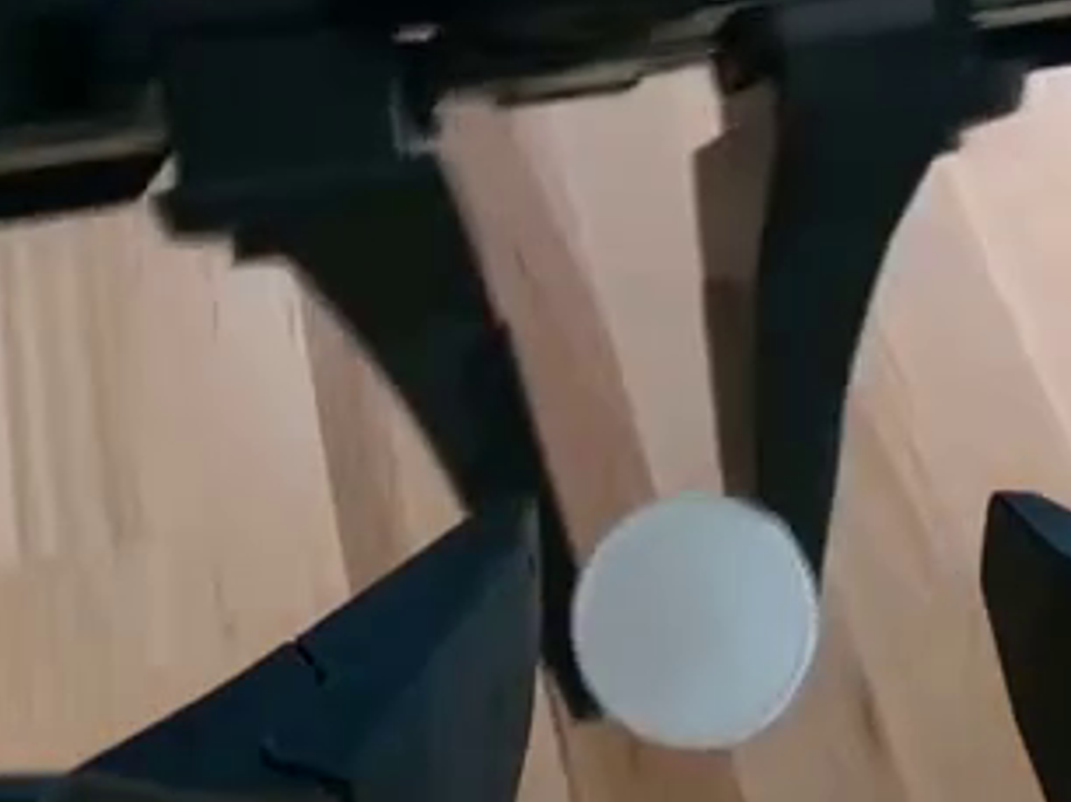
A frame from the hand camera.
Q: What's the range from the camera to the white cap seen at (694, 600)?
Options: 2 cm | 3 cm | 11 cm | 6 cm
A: 11 cm
